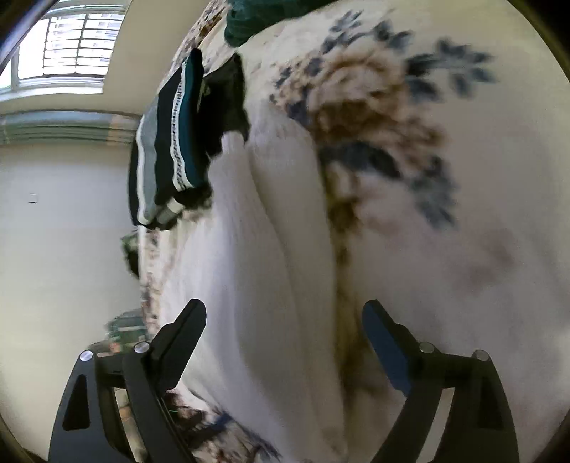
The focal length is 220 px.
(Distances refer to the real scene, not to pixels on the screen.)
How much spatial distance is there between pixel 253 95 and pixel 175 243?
277 mm

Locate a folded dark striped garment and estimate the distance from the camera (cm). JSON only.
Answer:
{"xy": [171, 142], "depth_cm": 24.1}

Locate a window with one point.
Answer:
[71, 46]

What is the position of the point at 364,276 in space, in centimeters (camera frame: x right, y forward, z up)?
(5.8, 14.8, -2.5)

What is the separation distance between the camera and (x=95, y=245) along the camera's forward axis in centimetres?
148.2

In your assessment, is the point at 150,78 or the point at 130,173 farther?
the point at 150,78

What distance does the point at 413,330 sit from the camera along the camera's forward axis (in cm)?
11.7

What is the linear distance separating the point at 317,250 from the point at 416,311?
80mm

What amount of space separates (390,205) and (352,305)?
3.08 inches

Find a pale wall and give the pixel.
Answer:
(65,228)

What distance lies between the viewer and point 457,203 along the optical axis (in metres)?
0.098

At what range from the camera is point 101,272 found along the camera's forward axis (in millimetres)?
1483

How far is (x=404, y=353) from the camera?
0.066 metres

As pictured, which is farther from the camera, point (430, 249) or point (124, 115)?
point (124, 115)

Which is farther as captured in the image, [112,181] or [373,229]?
[112,181]

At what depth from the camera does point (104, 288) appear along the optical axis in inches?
58.13

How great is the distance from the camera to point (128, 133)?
1489mm

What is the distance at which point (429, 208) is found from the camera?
11.3 centimetres

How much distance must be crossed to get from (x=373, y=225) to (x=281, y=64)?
213 millimetres

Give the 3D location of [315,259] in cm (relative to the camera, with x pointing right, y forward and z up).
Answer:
(2.2, 14.6, -1.1)
